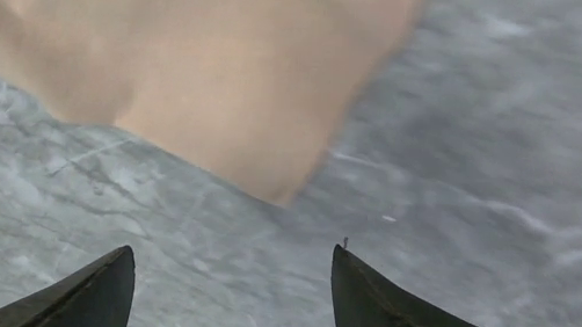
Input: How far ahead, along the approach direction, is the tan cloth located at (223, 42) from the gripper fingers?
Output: 6.9 cm along the approach axis.
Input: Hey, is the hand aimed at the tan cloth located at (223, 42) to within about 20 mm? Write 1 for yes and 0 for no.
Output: 0
